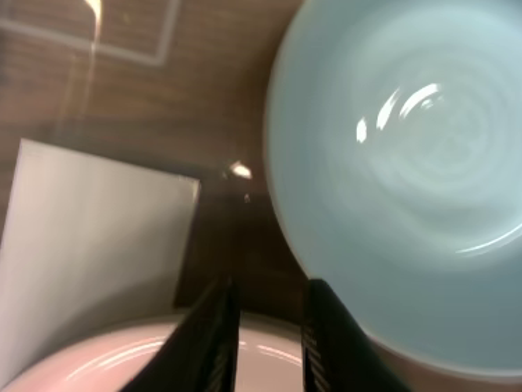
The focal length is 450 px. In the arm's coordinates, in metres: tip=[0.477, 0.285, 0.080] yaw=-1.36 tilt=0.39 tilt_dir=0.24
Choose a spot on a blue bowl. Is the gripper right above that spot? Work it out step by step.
Blue bowl: pixel (490, 118)
Spot straight below the gripper: (265, 223)
Gap right in the picture ≈ 0.075 m
Gap up in the picture ≈ 0.040 m
Picture right, in the arm's axes = (cos(yaw), sin(yaw)) = (cos(-1.36), sin(-1.36)) = (0.209, -0.978)
Picture up, in the arm's axes = (-sin(yaw), cos(yaw)) = (0.978, 0.209)
Move = gap right * picture right + gap up * picture up = 0.075 * (0.209, -0.978) + 0.040 * (0.978, 0.209) = (0.055, -0.065) m
New position = tip + move = (0.477, 0.285) + (0.055, -0.065) = (0.532, 0.220) m
Distance to move = sqrt(0.055^2 + (-0.065)^2) = 0.085 m
Lined up (within 0.02 m)? 0.085 >= 0.02, so no
